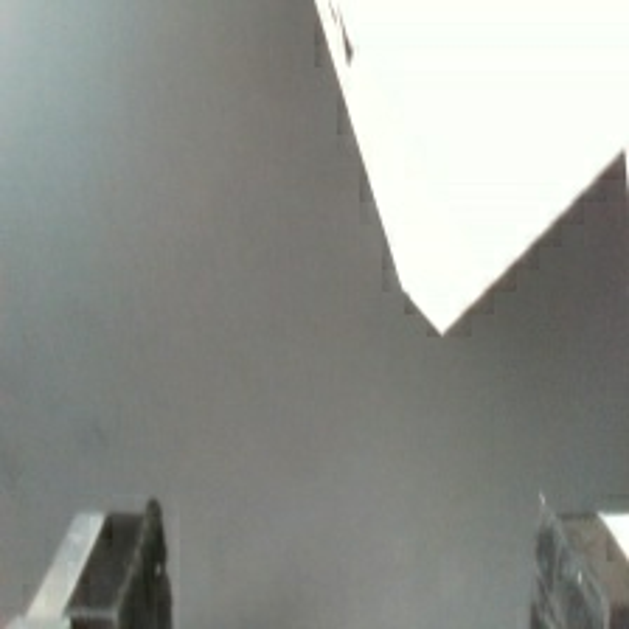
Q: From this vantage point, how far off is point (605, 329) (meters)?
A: 0.155 meters
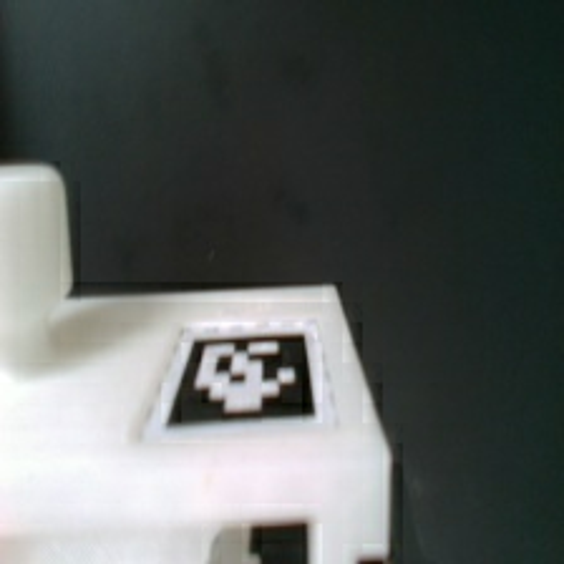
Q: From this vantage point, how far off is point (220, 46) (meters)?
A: 0.147 meters
